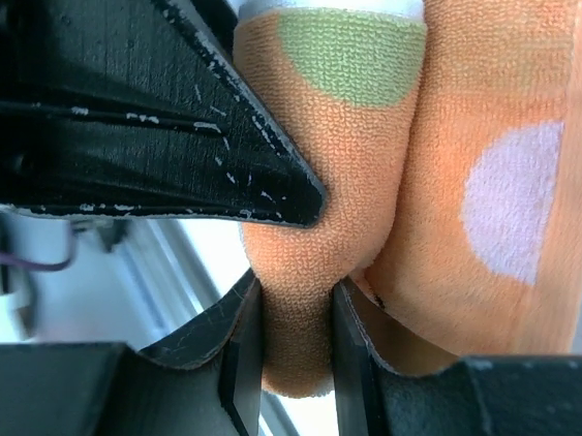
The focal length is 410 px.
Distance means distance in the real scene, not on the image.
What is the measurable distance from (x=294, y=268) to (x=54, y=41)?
0.080 meters

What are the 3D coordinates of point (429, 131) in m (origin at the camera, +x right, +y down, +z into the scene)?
(0.045, -0.028, 0.132)

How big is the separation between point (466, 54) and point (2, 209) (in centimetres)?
12.9

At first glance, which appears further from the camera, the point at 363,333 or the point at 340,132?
the point at 340,132

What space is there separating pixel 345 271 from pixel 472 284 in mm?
44

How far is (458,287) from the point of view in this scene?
135mm

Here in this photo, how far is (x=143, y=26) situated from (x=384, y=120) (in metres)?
0.067

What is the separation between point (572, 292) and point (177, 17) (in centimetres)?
12.6

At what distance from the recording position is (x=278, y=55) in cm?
11.2

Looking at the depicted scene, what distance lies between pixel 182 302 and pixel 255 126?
0.715ft

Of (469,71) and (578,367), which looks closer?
(578,367)

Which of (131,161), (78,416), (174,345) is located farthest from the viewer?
(131,161)

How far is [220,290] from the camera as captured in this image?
10.10 inches

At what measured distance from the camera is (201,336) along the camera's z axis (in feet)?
0.275

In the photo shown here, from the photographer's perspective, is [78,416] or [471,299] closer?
[78,416]

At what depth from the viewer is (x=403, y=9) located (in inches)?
4.36

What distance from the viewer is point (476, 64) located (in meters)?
0.120

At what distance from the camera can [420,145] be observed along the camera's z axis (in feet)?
0.441

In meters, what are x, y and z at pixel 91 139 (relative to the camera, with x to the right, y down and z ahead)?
(-0.047, -0.018, 0.097)

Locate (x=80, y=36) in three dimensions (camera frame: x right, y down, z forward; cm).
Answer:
(-4.5, -3.8, 8.7)

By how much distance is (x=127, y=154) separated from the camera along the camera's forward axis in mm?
99

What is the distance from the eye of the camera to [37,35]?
8.7 cm

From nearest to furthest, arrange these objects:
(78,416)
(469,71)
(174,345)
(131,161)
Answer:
1. (78,416)
2. (174,345)
3. (131,161)
4. (469,71)
